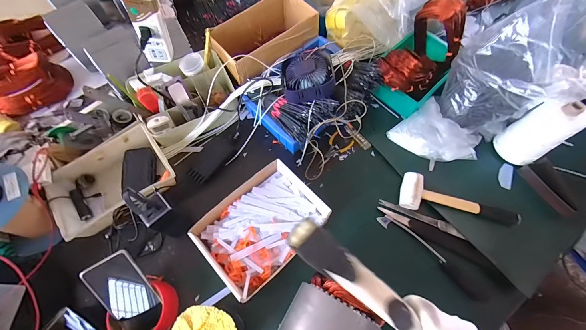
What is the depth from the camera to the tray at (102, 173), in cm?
61.6
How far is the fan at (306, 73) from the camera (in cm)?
61.2
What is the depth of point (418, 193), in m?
0.58
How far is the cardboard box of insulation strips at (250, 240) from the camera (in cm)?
57.0
